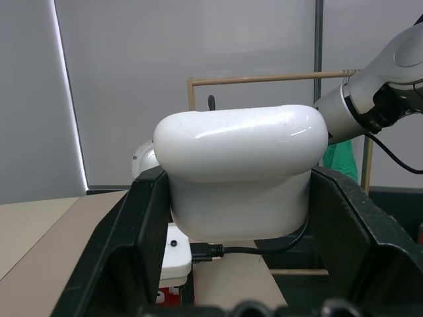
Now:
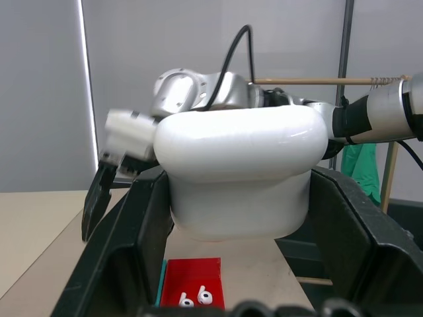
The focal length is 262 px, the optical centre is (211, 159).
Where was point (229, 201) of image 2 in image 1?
moved
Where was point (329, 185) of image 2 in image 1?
on the gripper
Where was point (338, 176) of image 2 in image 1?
on the gripper
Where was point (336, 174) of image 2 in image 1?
on the gripper
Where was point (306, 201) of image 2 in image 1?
on the gripper
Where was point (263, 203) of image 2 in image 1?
moved
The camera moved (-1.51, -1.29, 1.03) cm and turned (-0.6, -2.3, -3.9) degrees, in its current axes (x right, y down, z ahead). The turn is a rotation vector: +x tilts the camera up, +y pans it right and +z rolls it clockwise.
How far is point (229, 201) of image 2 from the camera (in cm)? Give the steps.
Same point in image 1: it moved, so can't triangulate
Depth ≈ 8.9 cm
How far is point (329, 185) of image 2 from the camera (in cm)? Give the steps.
Same point in image 1: it moves with the camera, so can't triangulate
Depth ≈ 7.9 cm
